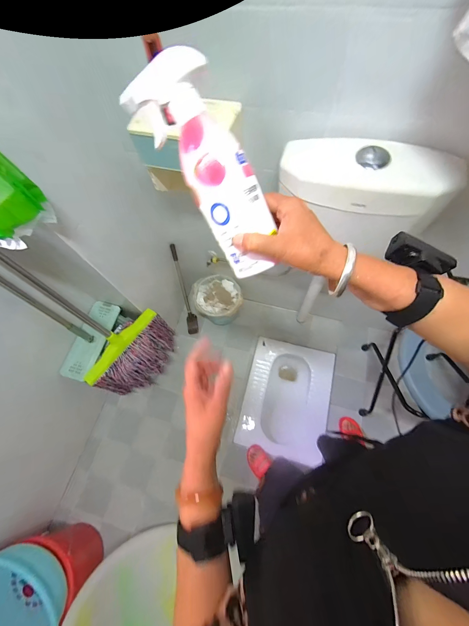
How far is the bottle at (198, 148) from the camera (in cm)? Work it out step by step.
Endpoints: (143, 70), (273, 264)
True span ≈ 25.3 cm
Apparent span = √((273 - 143)² + (264 - 70)²) = 234 px
Focal length ≈ 250 px
Distance from the camera = focal length × true span / apparent span = 250 × 25.3 / 234 = 27.0 cm
